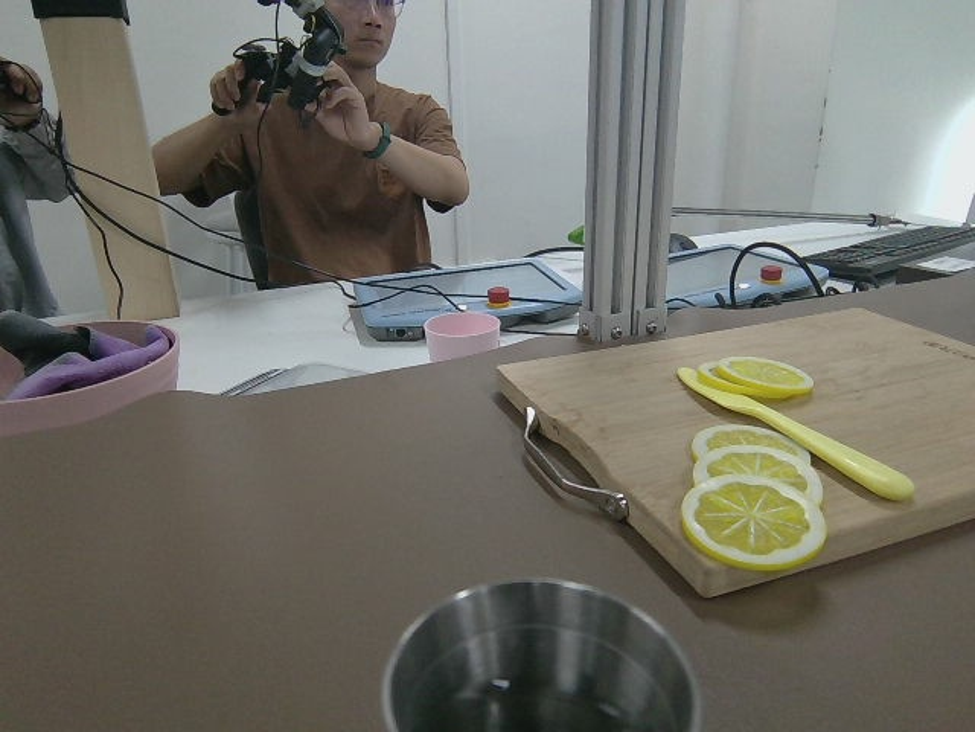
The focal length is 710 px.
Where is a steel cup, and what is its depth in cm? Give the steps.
Position in the image: (541, 661)
Opposite edges: (390, 655), (683, 655)
Size in pixels = 683 - 390 = 293 px
Real size ≈ 9.9 cm
Depth = focal length × real size / size in pixels = 710 × 9.9 / 293 = 24.0 cm
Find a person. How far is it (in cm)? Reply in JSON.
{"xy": [329, 151], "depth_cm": 138.8}
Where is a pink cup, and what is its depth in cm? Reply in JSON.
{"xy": [462, 334], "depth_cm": 73.3}
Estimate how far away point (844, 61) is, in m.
2.130
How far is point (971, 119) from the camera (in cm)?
243.0
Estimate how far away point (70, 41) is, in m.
0.882
